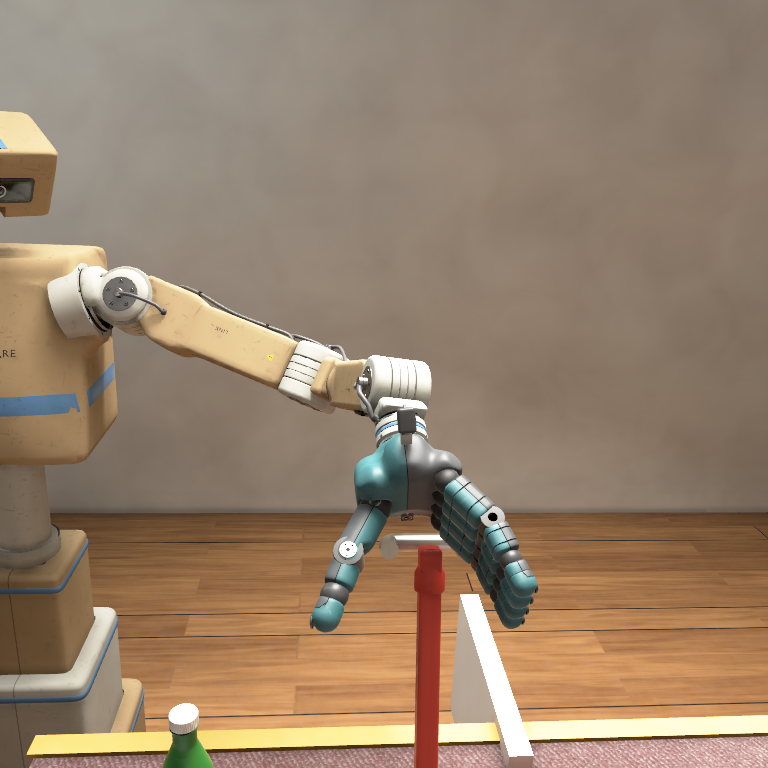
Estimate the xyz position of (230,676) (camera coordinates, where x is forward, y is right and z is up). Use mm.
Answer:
(2423, -511, -973)

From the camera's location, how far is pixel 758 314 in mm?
3378

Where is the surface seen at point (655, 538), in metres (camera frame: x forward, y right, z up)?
(3.419, 1.274, -0.725)

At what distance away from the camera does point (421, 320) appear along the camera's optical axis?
3.258 metres

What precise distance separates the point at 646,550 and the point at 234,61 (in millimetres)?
2735

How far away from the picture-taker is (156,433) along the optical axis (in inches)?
130.92

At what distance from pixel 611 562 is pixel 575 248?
4.563ft

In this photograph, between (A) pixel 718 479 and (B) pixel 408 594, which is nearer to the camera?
(B) pixel 408 594

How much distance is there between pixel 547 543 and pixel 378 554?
0.787 metres

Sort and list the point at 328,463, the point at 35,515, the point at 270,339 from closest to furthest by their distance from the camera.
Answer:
the point at 270,339
the point at 35,515
the point at 328,463

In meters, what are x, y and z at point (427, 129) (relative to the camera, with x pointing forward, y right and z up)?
(3.006, 0.180, 1.050)

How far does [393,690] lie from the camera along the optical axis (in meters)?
2.392

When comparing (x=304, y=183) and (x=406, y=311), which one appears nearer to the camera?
(x=304, y=183)

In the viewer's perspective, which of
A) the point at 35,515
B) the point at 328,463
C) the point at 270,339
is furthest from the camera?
the point at 328,463

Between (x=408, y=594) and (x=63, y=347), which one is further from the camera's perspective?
(x=408, y=594)

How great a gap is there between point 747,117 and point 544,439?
1.647 m

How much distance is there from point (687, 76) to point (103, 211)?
97.70 inches

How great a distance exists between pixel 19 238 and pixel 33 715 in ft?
7.216

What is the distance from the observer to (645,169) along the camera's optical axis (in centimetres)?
312.8

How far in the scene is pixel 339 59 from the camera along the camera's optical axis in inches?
114.01

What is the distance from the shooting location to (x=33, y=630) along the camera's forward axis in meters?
1.379

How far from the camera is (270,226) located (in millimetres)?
3077

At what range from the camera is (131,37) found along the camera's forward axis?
9.228 ft
